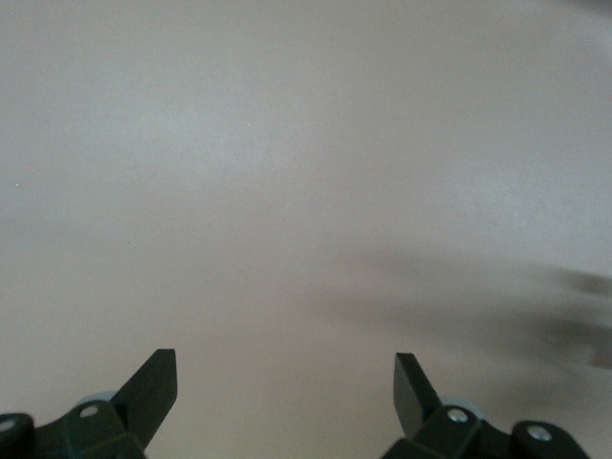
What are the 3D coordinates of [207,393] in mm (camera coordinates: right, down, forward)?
(-175, 274, 632)

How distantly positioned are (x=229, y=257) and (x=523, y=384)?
0.541 m

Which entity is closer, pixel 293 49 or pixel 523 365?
pixel 293 49

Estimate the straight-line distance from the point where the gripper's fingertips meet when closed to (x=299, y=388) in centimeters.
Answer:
50.7

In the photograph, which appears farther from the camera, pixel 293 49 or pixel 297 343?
pixel 297 343

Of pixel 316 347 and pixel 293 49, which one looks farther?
pixel 316 347

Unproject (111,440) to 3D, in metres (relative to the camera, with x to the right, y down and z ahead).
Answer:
(-0.047, 0.050, 0.088)

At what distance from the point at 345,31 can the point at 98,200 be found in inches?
18.84

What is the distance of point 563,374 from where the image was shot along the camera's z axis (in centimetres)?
62.3

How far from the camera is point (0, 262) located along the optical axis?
2.004 feet

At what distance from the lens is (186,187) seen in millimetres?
597

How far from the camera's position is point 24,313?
2.032 ft

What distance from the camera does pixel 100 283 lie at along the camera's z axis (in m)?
0.614

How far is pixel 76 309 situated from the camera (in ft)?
2.029

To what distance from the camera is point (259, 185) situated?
0.596 metres

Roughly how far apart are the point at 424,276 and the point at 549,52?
401 millimetres

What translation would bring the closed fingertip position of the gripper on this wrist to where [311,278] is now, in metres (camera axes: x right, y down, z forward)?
(0.014, 0.012, 0.446)

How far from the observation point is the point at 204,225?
60.3 centimetres

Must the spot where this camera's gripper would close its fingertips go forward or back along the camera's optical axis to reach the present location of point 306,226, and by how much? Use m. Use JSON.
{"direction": "forward", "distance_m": 0.438}

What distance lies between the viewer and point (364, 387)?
62.8 cm

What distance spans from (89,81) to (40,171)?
0.166 metres

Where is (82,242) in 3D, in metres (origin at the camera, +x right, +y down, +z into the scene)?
(-0.373, 0.014, 0.607)

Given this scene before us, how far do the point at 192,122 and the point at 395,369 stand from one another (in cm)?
53.7

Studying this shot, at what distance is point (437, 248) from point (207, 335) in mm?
409

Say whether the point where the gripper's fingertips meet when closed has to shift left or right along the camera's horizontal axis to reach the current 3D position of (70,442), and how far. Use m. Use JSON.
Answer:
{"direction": "left", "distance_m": 0.051}
